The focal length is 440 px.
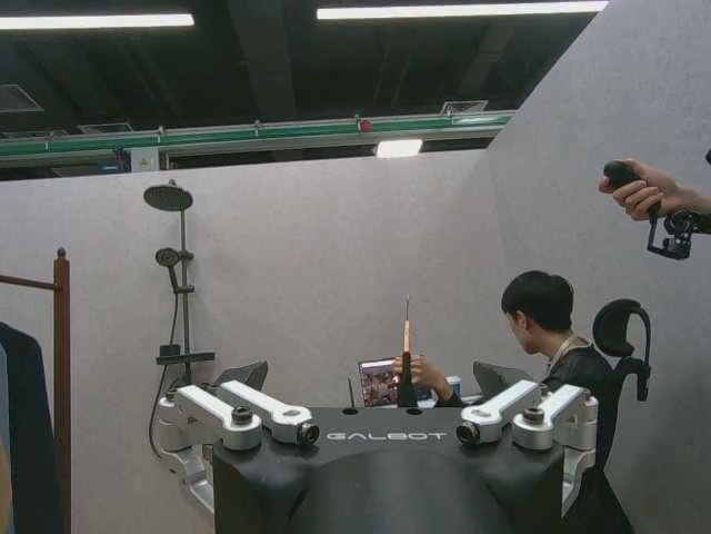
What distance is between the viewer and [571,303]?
4.528 ft

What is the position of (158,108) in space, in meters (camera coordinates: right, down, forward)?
(-2.311, -1.945, 5.196)

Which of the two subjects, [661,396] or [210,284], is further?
[210,284]

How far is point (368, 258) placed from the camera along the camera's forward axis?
8.279 feet

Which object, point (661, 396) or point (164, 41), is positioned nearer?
point (661, 396)

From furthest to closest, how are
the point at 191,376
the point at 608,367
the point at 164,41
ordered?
the point at 164,41
the point at 191,376
the point at 608,367

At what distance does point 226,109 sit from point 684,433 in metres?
5.404

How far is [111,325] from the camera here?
7.700 feet

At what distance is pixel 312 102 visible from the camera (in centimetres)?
559.3

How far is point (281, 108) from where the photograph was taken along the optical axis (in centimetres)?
470.2

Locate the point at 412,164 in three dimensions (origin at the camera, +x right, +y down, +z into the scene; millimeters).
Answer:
(374, -644, 2637)

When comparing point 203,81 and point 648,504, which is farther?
point 203,81

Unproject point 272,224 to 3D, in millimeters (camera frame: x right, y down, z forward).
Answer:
(-451, -268, 2519)

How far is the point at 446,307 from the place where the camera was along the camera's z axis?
98.53 inches

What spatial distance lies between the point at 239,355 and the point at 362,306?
72.7 centimetres

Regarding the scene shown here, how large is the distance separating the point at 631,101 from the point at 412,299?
1.395 meters

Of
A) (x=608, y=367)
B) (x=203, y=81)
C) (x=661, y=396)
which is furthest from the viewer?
(x=203, y=81)

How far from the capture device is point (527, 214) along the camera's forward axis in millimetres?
2282

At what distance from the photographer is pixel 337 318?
2.445 meters

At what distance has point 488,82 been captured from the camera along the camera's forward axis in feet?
18.396

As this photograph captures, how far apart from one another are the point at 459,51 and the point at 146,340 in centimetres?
443.9

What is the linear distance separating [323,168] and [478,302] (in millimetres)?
1192

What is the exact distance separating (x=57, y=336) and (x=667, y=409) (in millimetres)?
2134
